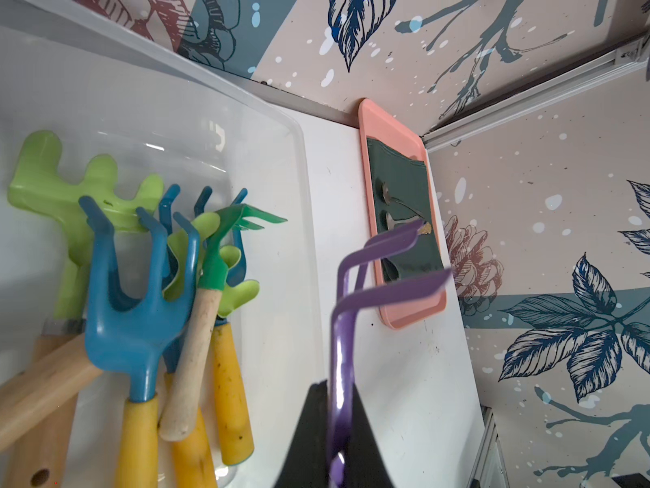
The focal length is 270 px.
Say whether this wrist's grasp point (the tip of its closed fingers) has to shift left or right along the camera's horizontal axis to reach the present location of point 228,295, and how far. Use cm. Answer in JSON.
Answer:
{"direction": "left", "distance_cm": 7.7}

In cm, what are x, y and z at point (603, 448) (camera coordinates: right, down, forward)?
(65.0, 44.7, 62.5)

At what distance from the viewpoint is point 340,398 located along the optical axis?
0.078 metres

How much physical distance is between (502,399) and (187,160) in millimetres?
930

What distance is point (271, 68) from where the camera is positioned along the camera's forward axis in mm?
344

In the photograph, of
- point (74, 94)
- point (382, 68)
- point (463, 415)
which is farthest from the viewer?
point (463, 415)

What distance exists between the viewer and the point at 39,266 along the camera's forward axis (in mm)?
174

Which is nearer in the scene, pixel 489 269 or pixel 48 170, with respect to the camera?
pixel 48 170

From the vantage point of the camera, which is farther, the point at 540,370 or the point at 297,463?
the point at 540,370

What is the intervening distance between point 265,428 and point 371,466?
243mm

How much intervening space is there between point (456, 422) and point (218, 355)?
582 mm

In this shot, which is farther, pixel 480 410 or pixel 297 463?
pixel 480 410

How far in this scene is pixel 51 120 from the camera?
0.187m

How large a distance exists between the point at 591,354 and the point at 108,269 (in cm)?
88.9

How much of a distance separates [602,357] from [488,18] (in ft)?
2.312

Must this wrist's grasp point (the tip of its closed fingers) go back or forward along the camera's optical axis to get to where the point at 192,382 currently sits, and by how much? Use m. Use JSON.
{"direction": "forward", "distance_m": 0.086}

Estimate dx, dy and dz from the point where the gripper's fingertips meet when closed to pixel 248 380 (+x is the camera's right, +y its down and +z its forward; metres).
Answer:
(-0.074, 0.070, 0.164)

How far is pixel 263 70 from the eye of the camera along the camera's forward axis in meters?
0.343

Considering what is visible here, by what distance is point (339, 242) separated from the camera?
15.34 inches

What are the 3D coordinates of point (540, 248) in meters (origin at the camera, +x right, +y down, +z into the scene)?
(0.520, 0.010, 0.641)

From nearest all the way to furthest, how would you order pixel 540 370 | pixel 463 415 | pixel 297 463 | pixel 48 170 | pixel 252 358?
pixel 297 463, pixel 48 170, pixel 252 358, pixel 463 415, pixel 540 370

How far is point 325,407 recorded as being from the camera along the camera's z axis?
3.27 inches

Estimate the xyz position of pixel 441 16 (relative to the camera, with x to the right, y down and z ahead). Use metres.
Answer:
(0.157, -0.285, 0.357)

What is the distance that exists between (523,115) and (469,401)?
65.3 cm

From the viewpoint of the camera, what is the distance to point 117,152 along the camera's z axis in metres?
0.211

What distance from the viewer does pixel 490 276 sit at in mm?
725

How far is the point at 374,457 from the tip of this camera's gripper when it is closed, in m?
0.033
